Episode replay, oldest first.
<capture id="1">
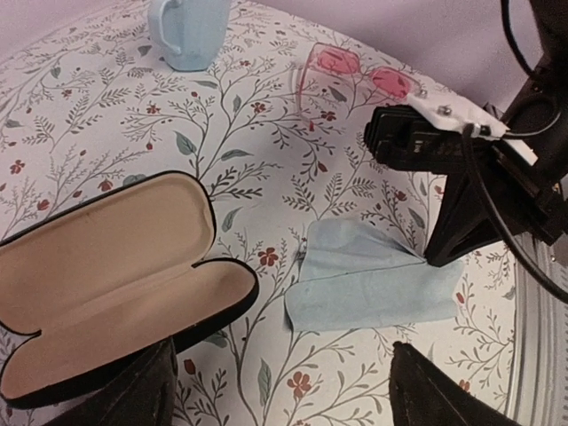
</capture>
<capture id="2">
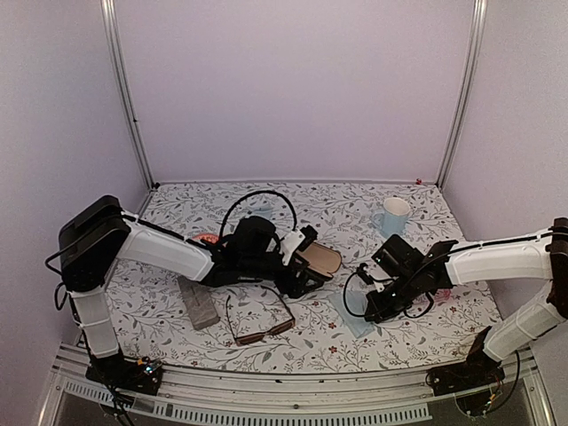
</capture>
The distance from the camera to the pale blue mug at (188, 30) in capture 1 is 255 millimetres.
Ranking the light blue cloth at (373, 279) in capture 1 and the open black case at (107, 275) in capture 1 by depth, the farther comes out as the light blue cloth.
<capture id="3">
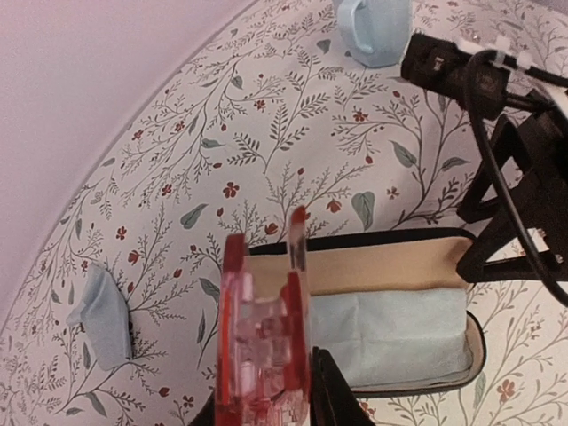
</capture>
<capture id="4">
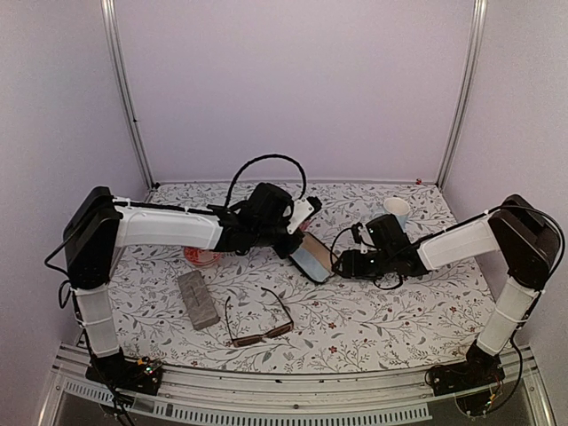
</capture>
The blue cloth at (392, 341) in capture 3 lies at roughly 168 millimetres from the camera.
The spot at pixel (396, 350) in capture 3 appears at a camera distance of 166 millimetres.
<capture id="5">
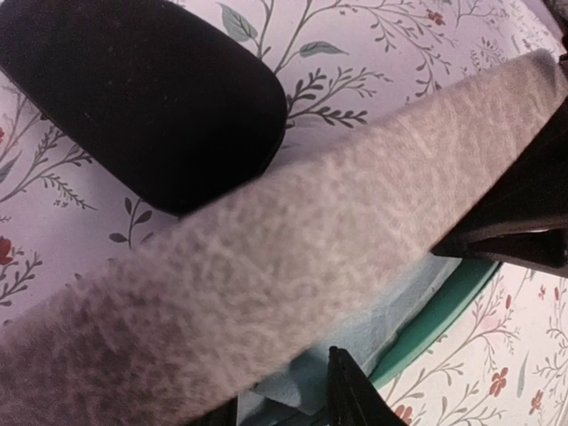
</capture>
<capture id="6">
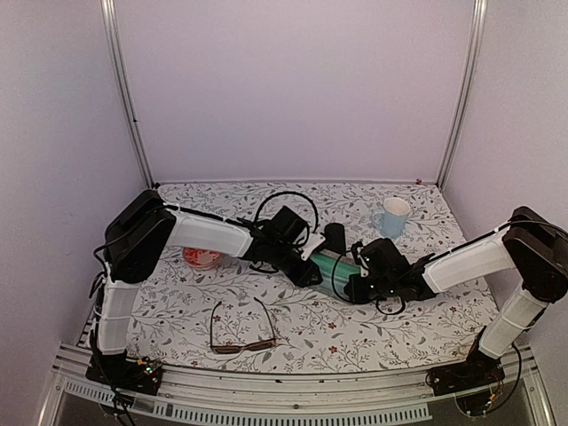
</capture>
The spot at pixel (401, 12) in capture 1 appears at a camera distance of 423 millimetres.
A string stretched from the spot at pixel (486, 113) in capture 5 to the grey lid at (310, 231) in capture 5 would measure 37 millimetres.
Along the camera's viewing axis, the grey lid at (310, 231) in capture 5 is 28 millimetres out.
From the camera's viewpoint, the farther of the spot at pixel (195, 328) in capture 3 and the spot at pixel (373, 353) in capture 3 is the spot at pixel (195, 328) in capture 3.
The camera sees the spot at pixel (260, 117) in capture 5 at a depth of 91 millimetres.
